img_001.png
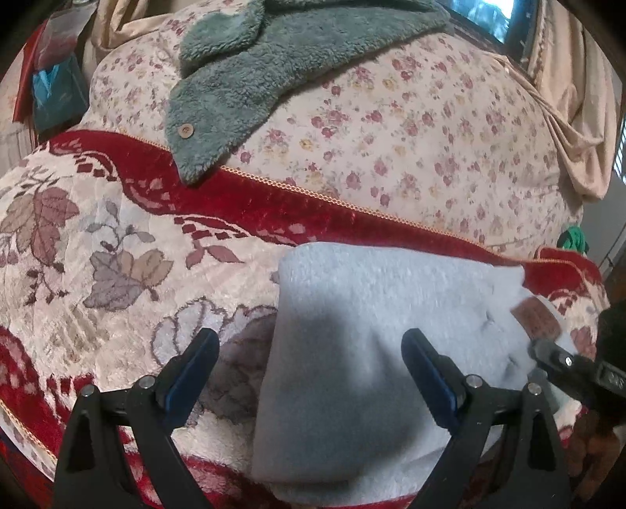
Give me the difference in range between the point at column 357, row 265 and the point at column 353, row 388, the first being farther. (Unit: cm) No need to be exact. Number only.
6
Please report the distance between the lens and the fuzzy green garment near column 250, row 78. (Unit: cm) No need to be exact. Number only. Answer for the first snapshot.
31
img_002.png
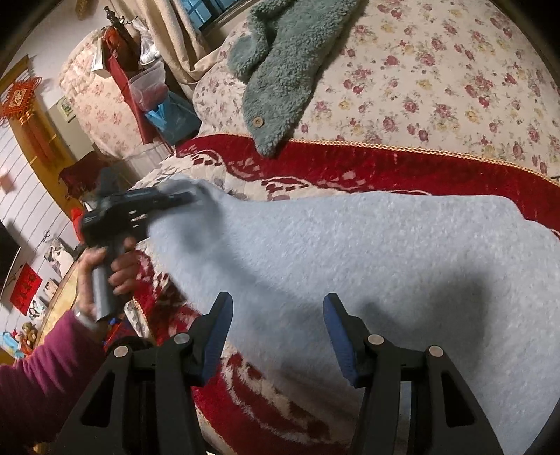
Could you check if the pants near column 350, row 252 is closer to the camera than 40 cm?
yes
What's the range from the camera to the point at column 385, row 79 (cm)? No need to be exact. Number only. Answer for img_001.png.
35
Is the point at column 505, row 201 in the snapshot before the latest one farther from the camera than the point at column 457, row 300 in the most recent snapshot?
yes
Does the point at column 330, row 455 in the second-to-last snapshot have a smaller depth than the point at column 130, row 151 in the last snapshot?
yes
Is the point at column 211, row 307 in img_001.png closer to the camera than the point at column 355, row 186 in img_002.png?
yes
